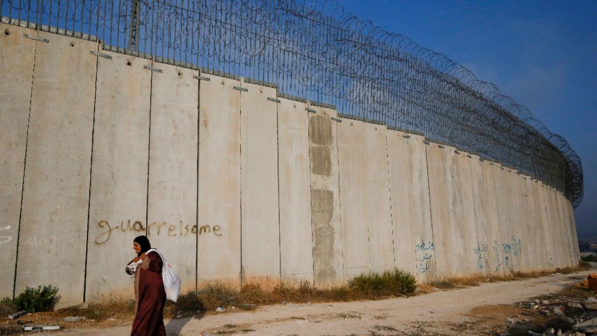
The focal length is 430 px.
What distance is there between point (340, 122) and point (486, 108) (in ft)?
35.6

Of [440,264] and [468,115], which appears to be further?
[468,115]

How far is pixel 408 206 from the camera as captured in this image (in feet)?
44.6

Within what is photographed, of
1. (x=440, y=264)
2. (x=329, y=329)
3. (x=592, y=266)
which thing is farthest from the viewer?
(x=592, y=266)

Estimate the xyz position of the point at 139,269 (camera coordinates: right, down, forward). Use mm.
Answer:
(-1986, 1274, 5375)

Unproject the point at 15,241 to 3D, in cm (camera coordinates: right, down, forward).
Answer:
(-450, 116, 682)

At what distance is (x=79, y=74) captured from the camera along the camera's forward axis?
25.5 ft

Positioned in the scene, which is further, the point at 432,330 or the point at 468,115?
the point at 468,115

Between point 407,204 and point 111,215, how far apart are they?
9.00 m

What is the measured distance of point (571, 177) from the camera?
32.9 m

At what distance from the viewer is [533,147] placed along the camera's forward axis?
24.7 meters

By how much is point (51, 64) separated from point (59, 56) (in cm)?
20

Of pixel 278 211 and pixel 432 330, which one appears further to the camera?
pixel 278 211

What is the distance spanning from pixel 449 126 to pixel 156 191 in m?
12.5

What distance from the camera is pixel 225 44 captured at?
9.91 meters

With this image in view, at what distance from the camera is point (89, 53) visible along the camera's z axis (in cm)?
795

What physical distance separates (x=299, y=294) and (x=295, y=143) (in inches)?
142

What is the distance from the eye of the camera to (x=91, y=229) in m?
7.51

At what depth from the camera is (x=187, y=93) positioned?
29.7 ft

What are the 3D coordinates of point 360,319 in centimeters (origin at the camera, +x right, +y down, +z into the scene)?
(113, 276, 780)

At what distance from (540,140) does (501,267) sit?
10712 mm

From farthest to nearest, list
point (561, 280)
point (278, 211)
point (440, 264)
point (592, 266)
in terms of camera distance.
point (592, 266), point (561, 280), point (440, 264), point (278, 211)

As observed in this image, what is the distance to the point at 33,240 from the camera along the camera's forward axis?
22.9ft
